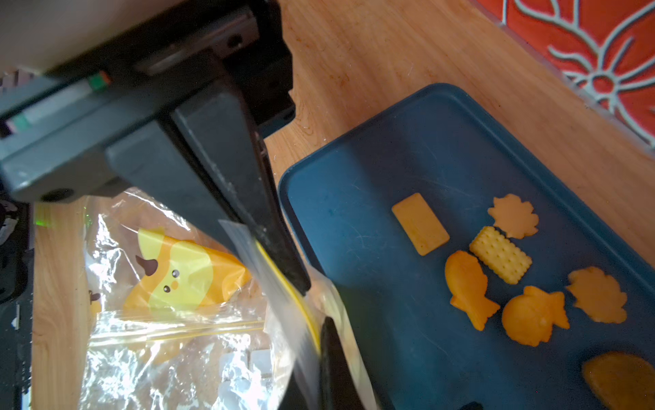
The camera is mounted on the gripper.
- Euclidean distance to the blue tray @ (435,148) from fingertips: 255 mm
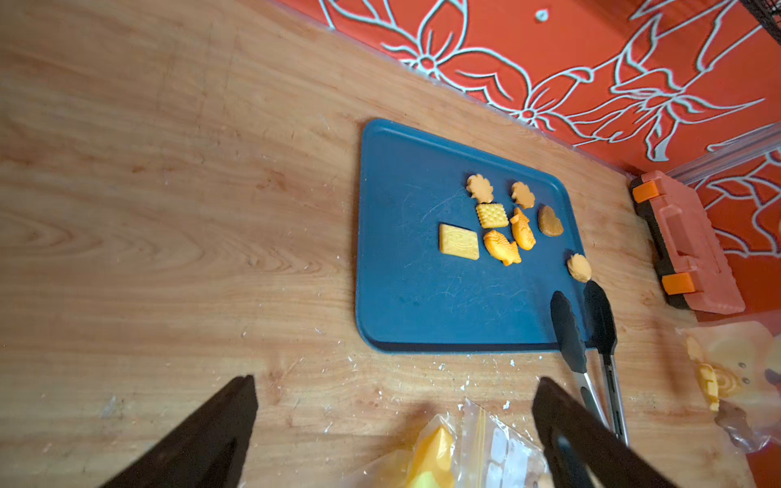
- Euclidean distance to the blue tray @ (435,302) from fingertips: 219 mm
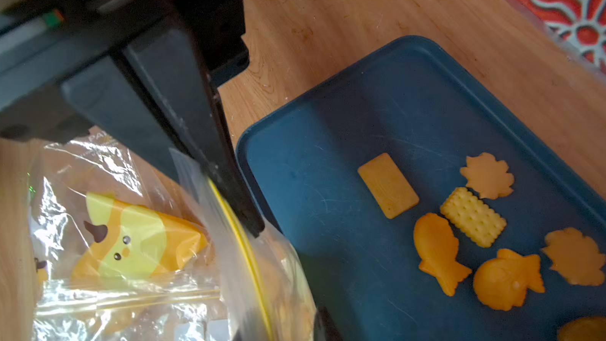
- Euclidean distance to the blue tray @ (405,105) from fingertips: 266 mm
